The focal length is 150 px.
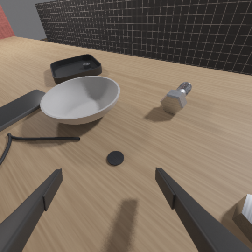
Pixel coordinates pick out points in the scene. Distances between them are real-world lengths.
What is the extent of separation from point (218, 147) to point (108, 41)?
79.2 centimetres

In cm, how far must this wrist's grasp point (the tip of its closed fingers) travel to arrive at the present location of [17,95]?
31.7

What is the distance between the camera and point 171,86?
0.993 feet

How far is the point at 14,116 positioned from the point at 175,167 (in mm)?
271

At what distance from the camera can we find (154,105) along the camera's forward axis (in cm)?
26.0

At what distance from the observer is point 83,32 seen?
862mm

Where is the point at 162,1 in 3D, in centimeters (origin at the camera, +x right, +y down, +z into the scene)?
(12.6, -44.5, 54.1)

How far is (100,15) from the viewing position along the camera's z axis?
0.724 meters

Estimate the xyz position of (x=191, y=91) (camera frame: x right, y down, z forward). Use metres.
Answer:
(0.118, -0.063, 0.284)

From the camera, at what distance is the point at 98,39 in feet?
2.674

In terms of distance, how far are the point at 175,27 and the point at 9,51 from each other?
730 mm

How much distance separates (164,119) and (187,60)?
0.481 metres

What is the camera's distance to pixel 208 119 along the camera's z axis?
0.746 feet

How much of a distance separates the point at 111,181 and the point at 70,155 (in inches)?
2.66

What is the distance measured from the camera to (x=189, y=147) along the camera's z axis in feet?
0.628

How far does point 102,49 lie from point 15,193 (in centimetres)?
86.9

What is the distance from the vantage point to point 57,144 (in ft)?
0.658

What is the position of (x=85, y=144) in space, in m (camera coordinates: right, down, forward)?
(-0.058, 0.026, 0.200)

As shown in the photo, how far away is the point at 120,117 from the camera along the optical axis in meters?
0.240
